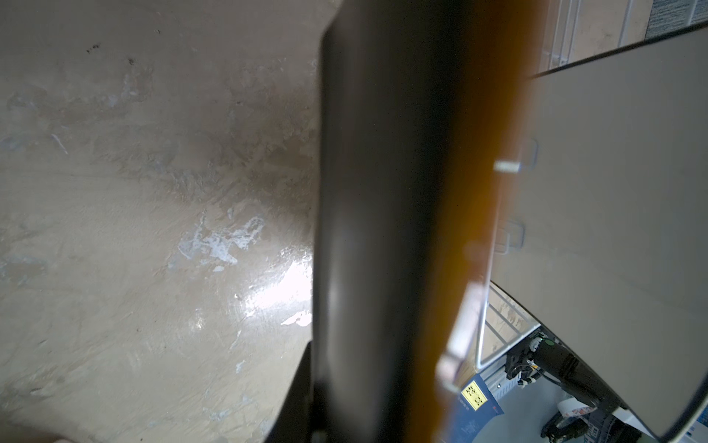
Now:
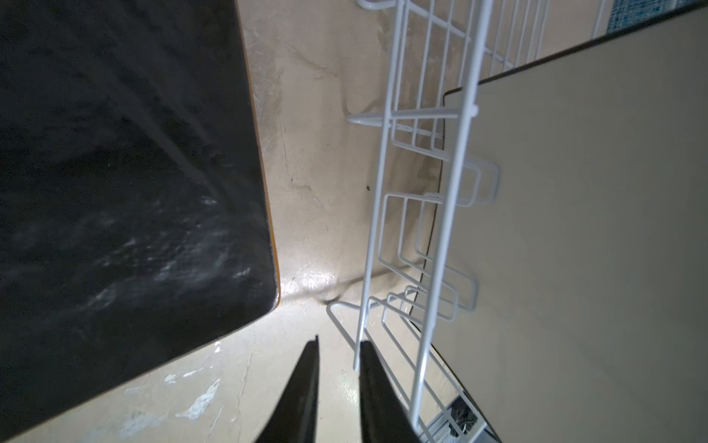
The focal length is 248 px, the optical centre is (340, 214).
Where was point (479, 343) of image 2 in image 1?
[526, 268]
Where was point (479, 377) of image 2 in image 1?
[527, 290]
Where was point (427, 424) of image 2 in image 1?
on the gripper
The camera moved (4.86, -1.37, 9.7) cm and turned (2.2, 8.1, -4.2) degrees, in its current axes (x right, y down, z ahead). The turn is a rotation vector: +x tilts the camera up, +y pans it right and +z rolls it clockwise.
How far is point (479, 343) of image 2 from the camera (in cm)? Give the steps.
Same point in image 1: (526, 268)
Lens distortion: small, but non-square pixels can throw off triangulation
Depth ≈ 18.2 cm
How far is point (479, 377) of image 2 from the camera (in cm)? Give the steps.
Same point in image 1: (527, 290)
Lens distortion: small, but non-square pixels can throw off triangulation
Depth ≈ 17.9 cm
